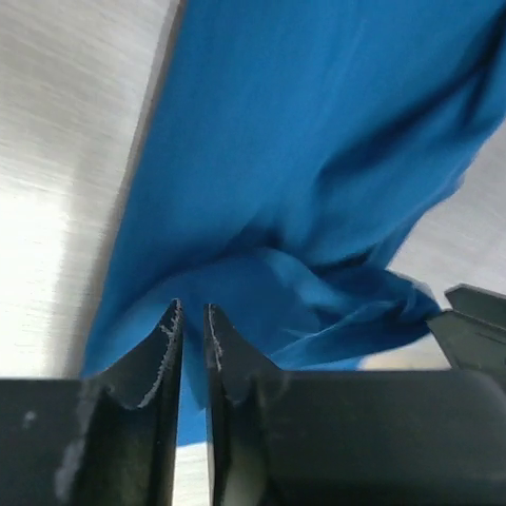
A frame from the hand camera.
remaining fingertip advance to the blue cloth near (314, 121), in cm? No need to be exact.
9 cm
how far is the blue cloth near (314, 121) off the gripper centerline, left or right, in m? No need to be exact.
right by 0.06 m
